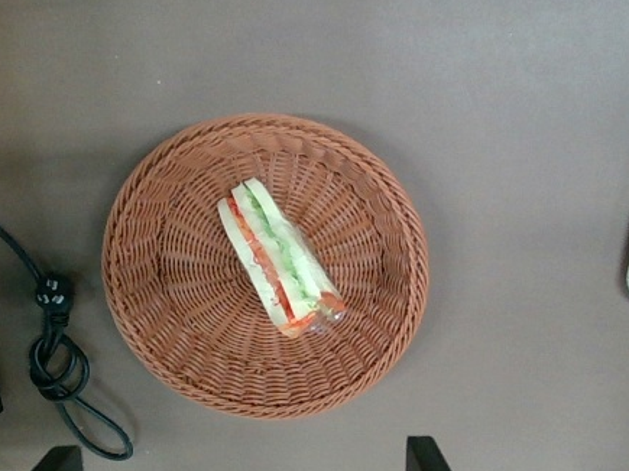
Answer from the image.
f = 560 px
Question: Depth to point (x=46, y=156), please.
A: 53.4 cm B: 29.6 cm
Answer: A

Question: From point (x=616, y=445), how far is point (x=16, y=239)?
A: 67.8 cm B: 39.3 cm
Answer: A

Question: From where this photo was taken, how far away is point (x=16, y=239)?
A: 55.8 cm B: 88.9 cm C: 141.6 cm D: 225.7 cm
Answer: A

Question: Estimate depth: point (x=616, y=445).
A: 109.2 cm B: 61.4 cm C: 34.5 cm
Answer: B

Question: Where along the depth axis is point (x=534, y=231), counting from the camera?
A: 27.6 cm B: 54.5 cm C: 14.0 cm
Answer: B

